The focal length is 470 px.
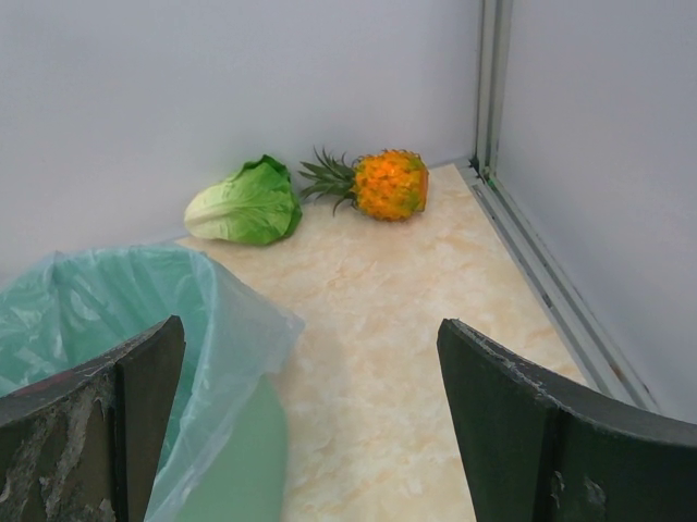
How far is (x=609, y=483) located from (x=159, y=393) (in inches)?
4.04

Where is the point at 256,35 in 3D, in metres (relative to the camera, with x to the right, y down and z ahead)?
(-0.119, -0.290, 0.597)

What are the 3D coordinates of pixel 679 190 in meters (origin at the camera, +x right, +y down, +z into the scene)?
(0.297, -0.063, 0.437)

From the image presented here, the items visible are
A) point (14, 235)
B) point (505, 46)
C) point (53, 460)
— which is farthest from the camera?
point (14, 235)

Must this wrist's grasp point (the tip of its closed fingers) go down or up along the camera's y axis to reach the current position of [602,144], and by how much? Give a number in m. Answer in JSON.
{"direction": "up", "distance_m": 0.147}

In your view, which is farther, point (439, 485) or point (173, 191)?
point (173, 191)

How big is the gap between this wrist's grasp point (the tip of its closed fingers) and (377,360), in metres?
0.436

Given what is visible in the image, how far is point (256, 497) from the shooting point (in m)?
0.413

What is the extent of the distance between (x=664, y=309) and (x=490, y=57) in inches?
15.73

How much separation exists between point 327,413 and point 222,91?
1.457 ft

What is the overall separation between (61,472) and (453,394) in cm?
9.8

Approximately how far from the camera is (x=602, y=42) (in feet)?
1.556

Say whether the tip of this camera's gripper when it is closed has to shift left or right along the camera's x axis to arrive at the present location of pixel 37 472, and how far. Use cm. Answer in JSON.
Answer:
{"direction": "left", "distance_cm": 3.5}

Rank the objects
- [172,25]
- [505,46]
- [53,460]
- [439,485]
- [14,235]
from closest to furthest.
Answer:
[53,460]
[439,485]
[172,25]
[505,46]
[14,235]

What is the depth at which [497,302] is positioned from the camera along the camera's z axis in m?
0.599

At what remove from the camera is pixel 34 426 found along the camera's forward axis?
2.67 inches

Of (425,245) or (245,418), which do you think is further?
(425,245)

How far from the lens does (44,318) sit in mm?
377

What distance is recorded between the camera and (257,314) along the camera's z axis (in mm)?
374

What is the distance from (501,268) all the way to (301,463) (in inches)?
13.89

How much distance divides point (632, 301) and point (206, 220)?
56.4cm

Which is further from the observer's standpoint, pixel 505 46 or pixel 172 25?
pixel 505 46

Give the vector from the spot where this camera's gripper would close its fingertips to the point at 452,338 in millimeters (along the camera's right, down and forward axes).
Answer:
(42, 1, -12)

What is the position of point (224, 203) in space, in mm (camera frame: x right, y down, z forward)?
(-183, -84, 688)

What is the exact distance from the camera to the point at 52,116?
0.605m

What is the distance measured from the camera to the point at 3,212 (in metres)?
0.685

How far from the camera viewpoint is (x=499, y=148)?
2.530 feet
